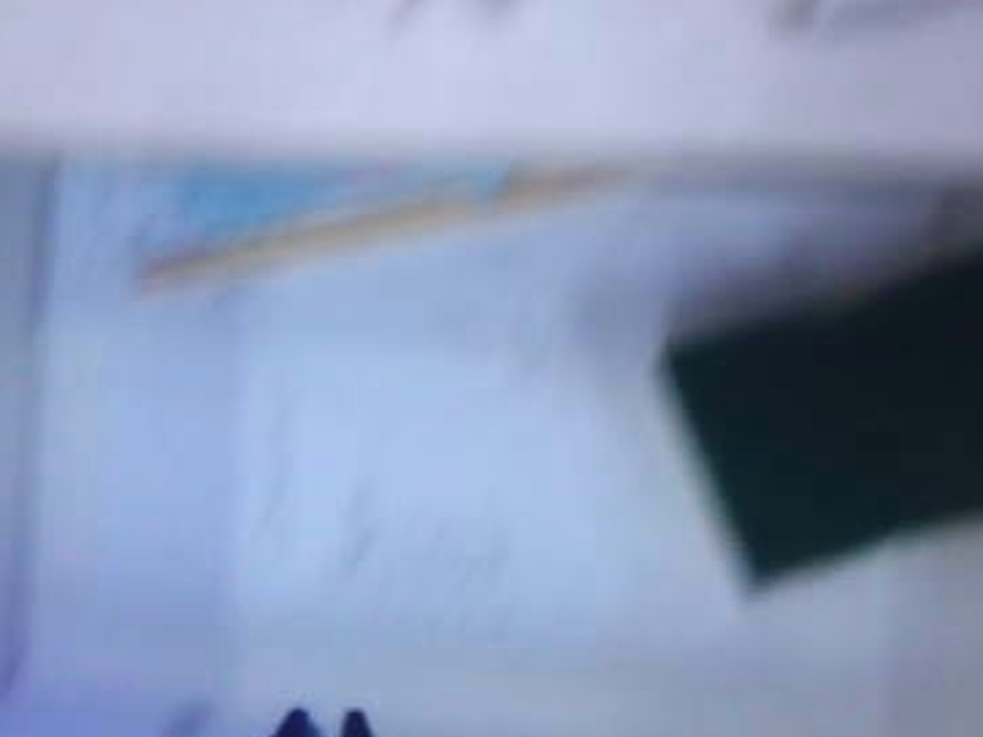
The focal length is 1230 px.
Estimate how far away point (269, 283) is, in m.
0.393
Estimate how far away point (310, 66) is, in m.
0.221
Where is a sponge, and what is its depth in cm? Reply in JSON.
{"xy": [889, 405], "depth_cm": 33.9}
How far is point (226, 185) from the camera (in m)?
0.380
